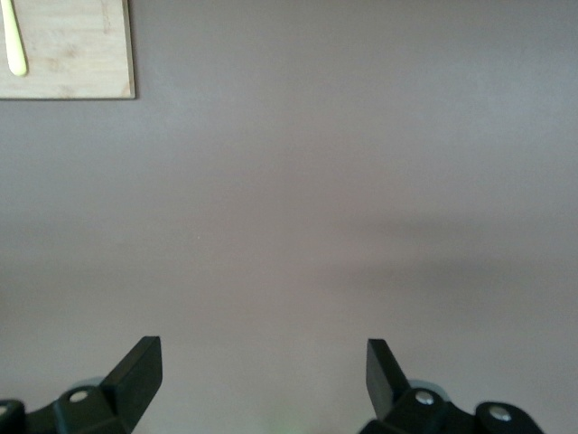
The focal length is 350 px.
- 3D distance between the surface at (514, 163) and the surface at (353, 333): 0.39 m
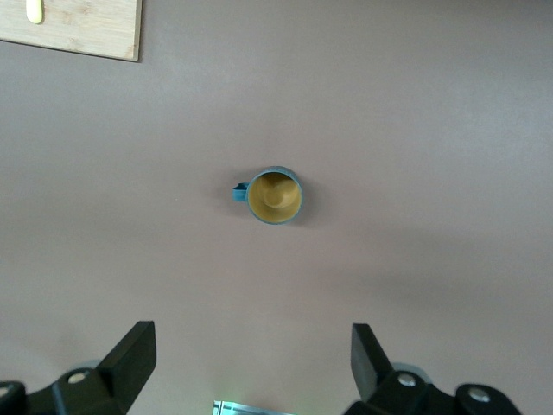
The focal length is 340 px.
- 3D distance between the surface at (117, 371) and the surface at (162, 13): 0.58 m
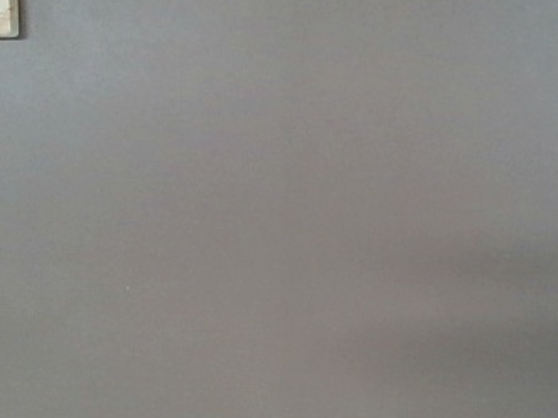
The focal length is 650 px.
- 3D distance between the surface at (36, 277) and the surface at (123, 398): 0.14 m
